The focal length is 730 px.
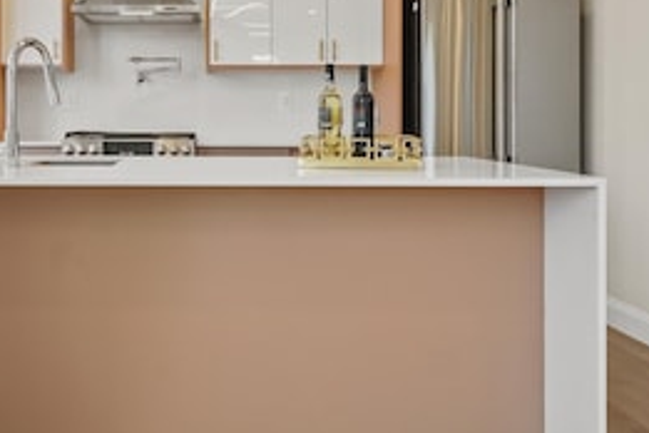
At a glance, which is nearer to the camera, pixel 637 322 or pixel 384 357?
pixel 384 357

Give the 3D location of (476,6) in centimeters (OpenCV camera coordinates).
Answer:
(78, -112, 390)

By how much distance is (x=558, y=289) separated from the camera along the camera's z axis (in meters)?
2.24

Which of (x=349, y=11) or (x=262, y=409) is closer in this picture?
(x=262, y=409)

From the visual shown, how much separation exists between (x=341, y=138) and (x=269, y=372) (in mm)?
732

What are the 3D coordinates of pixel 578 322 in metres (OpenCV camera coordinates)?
(0.65, 0.26, 2.14)

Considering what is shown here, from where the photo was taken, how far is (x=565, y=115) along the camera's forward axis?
12.8ft

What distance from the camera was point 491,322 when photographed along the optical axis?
7.61 feet

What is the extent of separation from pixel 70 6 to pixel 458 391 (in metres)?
3.08

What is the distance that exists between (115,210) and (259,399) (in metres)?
0.71

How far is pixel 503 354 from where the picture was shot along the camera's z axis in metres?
2.34

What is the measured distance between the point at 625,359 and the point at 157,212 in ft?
7.36

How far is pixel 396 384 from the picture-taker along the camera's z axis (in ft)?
7.57

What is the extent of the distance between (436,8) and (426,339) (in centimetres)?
218

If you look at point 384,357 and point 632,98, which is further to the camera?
point 632,98

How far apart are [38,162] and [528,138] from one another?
2.51 m

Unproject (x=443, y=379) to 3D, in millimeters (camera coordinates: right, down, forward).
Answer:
(330, 464, 2323)

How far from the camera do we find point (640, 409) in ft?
9.51

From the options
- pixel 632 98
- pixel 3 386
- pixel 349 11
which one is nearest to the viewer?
pixel 3 386

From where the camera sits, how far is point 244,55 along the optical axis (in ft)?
13.9

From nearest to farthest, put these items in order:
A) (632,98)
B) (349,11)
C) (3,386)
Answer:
(3,386), (632,98), (349,11)

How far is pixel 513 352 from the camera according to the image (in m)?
2.34

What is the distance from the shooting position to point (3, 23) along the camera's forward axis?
13.0 feet
